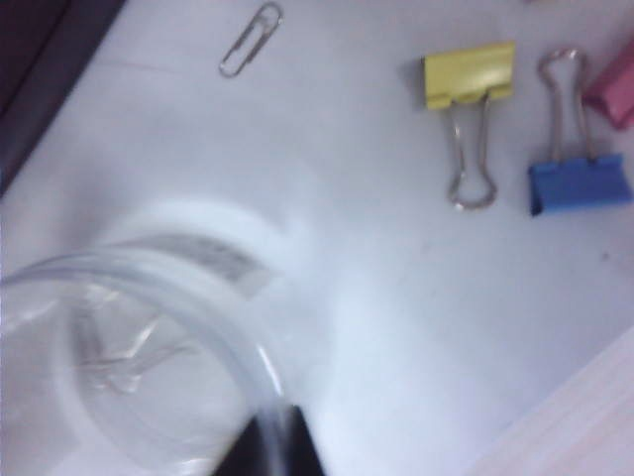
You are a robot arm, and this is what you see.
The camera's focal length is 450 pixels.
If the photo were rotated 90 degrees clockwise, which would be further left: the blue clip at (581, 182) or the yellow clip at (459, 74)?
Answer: The blue clip
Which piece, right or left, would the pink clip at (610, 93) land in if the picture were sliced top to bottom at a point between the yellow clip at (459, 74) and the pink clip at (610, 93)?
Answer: Right
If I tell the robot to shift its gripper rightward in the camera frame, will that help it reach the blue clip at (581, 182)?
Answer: Yes
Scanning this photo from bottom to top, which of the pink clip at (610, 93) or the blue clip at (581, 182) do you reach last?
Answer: The pink clip
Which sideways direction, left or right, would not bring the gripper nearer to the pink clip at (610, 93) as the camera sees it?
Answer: Left
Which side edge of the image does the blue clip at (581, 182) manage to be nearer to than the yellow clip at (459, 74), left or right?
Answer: Right
